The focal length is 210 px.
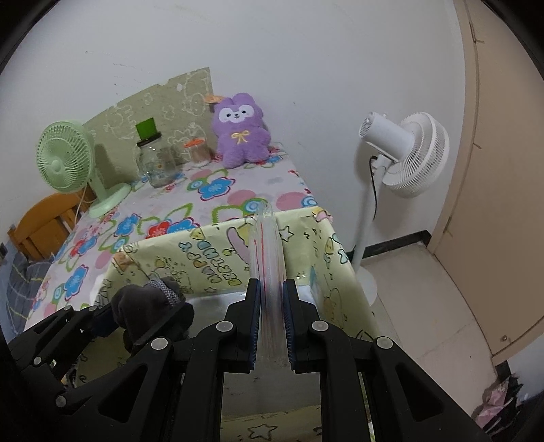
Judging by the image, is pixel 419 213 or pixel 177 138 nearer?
pixel 177 138

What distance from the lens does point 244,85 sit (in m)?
0.487

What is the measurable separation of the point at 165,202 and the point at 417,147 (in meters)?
0.660

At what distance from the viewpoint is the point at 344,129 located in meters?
0.610

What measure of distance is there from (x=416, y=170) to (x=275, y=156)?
0.376 m

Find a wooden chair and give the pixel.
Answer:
(44, 224)

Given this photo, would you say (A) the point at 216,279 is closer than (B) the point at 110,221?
Yes

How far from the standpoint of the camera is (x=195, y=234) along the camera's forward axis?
0.165 metres

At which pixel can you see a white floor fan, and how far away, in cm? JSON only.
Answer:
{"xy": [405, 153], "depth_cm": 47.3}

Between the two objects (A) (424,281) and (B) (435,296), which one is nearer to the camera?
(B) (435,296)

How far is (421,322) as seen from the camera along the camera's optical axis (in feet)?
2.448

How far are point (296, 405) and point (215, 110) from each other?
62.1cm

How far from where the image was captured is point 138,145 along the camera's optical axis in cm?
42.0

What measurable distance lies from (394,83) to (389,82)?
0.024 meters

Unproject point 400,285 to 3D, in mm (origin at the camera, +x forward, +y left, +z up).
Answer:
(934, -692, -276)

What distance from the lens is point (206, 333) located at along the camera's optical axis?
0.239ft

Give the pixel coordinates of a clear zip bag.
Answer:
(267, 258)

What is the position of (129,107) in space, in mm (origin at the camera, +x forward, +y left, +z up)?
(448, 431, 384)

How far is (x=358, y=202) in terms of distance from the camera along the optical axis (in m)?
0.819

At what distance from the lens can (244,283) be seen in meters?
0.200
